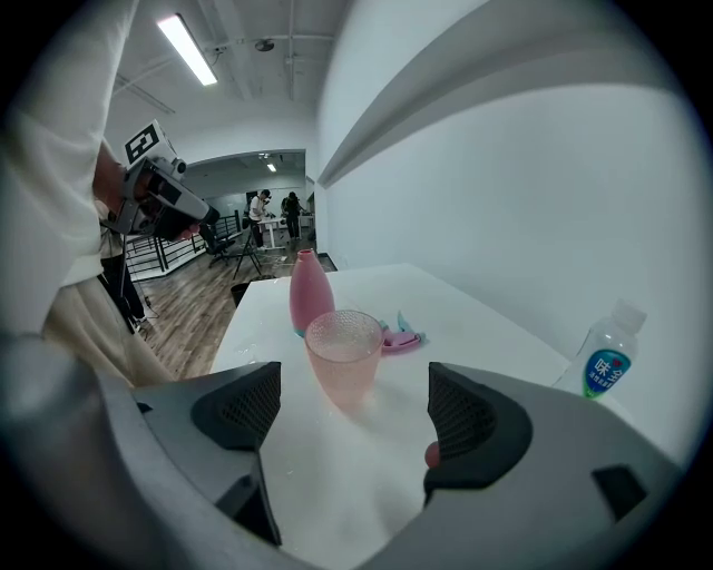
Q1. Can you tell how far the pink bottle-shaped container at (312,295) is from the camera? Give it in m. A rough figure will do. Tell me briefly.
A1. Maybe 0.3 m.

Q2. Compute the depth of the spot at (289,146) in camera coordinates. Give it in m. A rough figure will do. Tell me briefly.
A2. Somewhere near 2.5 m.

Q3. Please tell me the depth of the spot at (472,304) as seen from the camera. Give it in m. A rough figure will do. Tell me briefly.
A3. Estimated at 0.4 m.

Q4. Depth ordering question: the spot at (342,128) in front of the spot at (394,303) relative to the camera?
A4. no

Q5. the depth at the spot at (245,264)? Give it in m. A rough figure will do. Tell me briefly.
A5. I'd estimate 3.1 m.

